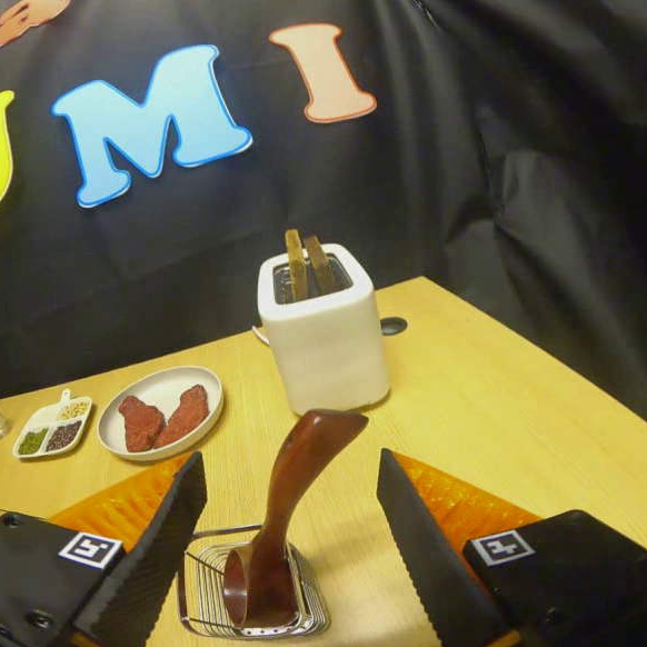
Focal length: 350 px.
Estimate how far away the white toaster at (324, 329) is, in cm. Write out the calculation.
Real size ≈ 11.3 cm
Edges: (268, 340), (379, 319)
Apparent size = √((379 − 268)² + (340 − 319)²) = 113 px
Distance = focal length × real size ÷ apparent size = 350 × 11.3 ÷ 113 = 35.0 cm
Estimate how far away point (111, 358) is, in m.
0.70
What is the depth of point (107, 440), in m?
0.41
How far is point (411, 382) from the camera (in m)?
0.41
